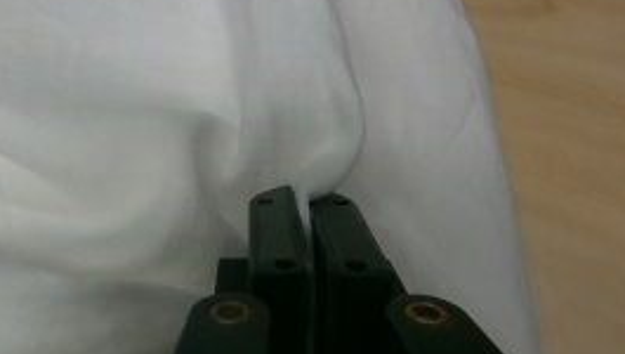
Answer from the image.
Prompt: Does the spot at pixel (607,62) lie beyond 20 centimeters of the camera? (yes/no)
Response: no

Prompt: quick q: the spot at pixel (560,105) under 10 centimeters from the cam? (yes/no)
Response: no

Prompt: From where the camera is, is the spot at pixel (517,17) the more distant one compared to the spot at pixel (538,239)? (yes/no)
Response: yes

